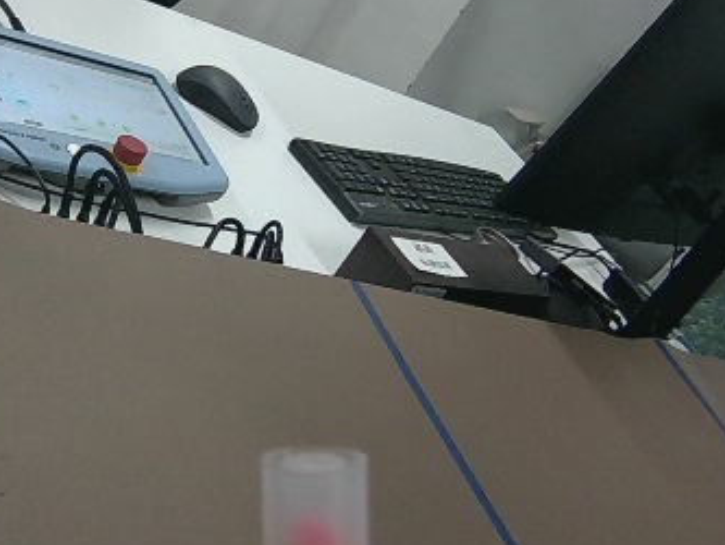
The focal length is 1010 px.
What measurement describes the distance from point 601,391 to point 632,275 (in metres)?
0.602

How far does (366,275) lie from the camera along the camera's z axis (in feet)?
3.206

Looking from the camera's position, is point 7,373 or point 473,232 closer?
point 7,373

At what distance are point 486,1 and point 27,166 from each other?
172.9 cm

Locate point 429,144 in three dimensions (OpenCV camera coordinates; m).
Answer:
(0.099, -0.188, 1.500)

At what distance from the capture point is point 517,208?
3.371ft

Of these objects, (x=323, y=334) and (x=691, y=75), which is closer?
(x=323, y=334)

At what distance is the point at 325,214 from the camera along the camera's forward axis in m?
1.108

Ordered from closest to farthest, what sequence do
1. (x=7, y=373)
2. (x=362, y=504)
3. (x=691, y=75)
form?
1. (x=362, y=504)
2. (x=7, y=373)
3. (x=691, y=75)

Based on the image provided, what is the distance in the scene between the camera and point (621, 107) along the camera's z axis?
3.203 ft

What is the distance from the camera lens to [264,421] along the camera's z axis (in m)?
0.586

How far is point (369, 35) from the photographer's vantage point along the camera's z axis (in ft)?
8.216

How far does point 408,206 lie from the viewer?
1.225 m

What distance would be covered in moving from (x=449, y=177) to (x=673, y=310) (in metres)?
0.357

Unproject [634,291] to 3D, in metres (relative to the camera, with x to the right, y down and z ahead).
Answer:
(0.354, 0.022, 1.381)

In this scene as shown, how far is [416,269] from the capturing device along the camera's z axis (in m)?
0.966

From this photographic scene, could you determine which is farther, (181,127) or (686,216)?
(686,216)

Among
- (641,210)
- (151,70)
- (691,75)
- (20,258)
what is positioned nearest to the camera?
(20,258)

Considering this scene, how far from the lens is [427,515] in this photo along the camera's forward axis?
2.005 feet

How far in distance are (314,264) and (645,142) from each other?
35.5 cm

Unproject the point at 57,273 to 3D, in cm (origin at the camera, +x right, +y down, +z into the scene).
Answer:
(-17.7, 0.1, 57.6)

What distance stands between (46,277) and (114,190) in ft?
0.608

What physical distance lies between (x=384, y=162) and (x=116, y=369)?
0.794 metres
